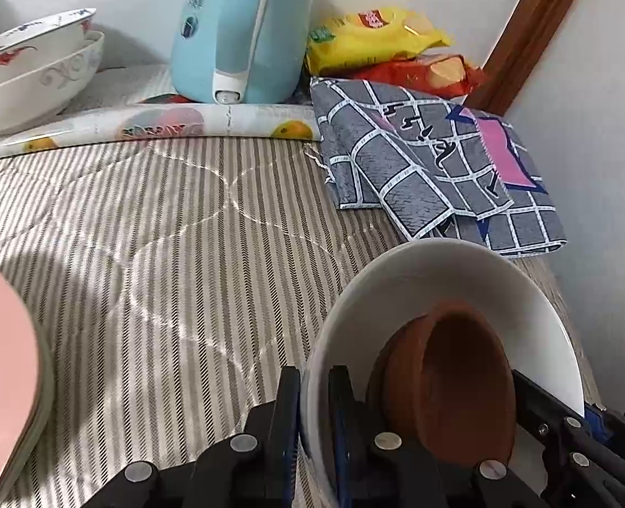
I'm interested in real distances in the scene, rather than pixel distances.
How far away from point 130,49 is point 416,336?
19.03 inches

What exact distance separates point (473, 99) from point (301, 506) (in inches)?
25.31

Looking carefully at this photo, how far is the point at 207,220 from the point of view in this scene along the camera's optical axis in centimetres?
24.3

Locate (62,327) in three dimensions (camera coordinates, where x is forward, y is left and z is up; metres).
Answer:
(0.167, 0.155, -0.041)

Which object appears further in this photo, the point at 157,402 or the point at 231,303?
the point at 231,303

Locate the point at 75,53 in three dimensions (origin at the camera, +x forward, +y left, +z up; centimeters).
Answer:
(21.8, 21.5, 19.4)

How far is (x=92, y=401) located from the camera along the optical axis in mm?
149

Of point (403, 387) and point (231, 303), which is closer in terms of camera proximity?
point (403, 387)

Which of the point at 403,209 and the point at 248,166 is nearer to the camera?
the point at 403,209

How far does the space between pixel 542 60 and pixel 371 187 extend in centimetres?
45.0

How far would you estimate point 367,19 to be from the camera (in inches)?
13.80

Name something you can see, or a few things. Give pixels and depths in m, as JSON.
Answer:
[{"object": "light blue kettle", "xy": [246, 9], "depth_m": 0.199}, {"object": "folded grey checked cloth", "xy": [435, 165], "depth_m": 0.292}, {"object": "fruit-print mat", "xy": [124, 126], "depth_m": 0.254}, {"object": "brown clay bowl", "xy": [457, 381], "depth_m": 0.121}, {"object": "white bowl", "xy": [435, 276], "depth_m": 0.132}]

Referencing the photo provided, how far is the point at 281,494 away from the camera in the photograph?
60 mm

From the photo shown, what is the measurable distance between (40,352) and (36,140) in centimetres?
22.4

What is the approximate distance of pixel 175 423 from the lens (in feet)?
0.515

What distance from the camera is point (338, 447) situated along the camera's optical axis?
74mm

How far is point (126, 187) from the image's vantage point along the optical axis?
0.241 metres

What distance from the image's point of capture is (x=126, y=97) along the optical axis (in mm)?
314
